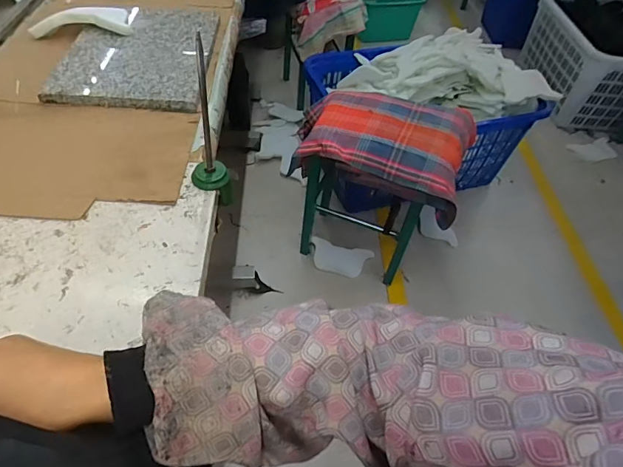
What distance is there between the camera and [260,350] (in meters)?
0.271

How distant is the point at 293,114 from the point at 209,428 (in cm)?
174.0

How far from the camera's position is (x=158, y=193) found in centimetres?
64.4

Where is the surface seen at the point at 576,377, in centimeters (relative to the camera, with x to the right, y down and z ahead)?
(12.4, 6.8, 20.5)

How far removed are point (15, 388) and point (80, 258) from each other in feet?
1.218

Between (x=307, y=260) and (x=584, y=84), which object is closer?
(x=307, y=260)

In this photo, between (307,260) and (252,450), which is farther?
(307,260)

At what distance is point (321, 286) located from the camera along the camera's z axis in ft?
4.618

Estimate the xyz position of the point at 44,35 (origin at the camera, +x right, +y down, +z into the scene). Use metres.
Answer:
(-0.595, -0.441, 0.897)

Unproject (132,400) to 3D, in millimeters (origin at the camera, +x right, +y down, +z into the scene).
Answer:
(-107, 100, 244)

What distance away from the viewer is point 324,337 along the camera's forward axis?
27.6cm

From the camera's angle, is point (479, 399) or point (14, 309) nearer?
point (479, 399)

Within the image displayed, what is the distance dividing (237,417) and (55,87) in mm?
769

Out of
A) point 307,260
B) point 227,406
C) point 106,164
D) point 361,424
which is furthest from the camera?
point 307,260

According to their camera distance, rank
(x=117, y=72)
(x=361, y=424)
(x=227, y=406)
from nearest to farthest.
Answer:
(x=227, y=406) < (x=361, y=424) < (x=117, y=72)

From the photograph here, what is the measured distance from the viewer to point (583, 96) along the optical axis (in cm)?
190.3

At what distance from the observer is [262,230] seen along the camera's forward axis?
58.88 inches

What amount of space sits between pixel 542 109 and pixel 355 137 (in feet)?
2.684

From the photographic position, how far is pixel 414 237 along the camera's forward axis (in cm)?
158.1

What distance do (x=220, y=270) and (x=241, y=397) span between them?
3.789 feet

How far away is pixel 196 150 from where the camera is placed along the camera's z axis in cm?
71.9

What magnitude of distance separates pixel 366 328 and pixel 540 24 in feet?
7.901

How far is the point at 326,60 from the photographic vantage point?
1.585 meters
